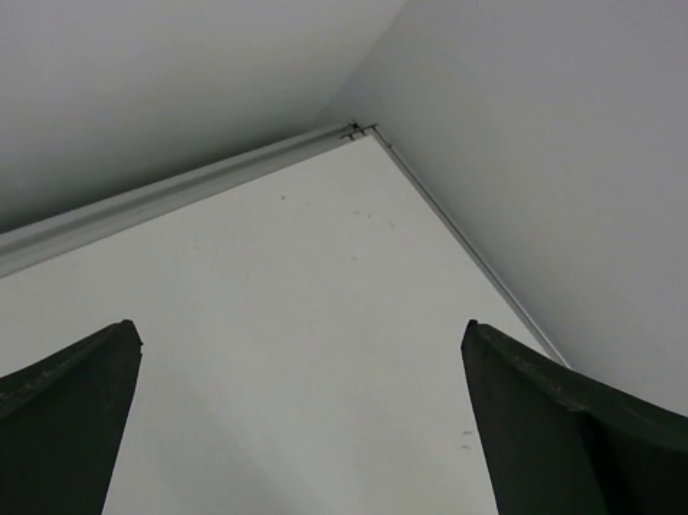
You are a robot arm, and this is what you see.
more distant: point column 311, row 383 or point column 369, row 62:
Point column 369, row 62
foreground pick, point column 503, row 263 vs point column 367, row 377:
Point column 367, row 377
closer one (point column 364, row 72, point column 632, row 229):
Point column 632, row 229
